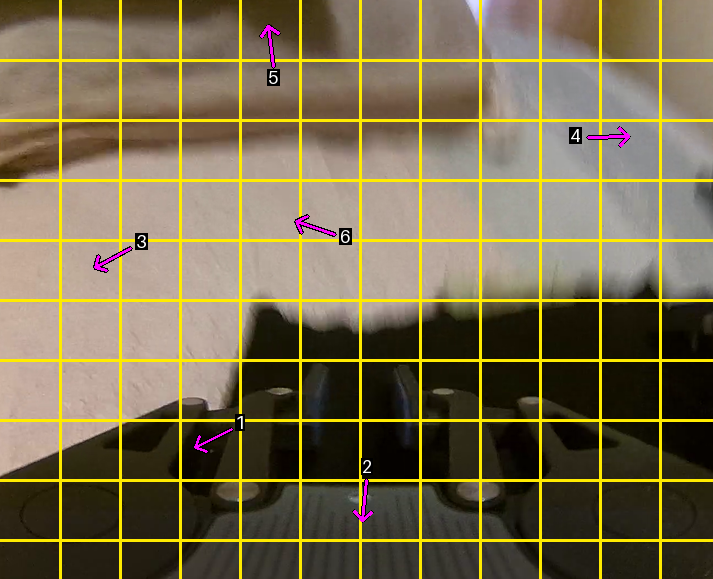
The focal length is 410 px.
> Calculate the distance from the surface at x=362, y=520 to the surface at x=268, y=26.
13.2 inches
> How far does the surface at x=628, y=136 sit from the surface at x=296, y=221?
22.7 inches
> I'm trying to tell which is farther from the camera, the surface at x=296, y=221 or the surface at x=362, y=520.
the surface at x=296, y=221
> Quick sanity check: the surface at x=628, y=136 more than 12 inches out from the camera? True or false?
true
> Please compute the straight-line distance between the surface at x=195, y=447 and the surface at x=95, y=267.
8.2 inches
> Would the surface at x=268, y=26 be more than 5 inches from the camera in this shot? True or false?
true
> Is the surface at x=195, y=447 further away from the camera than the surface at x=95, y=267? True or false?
false
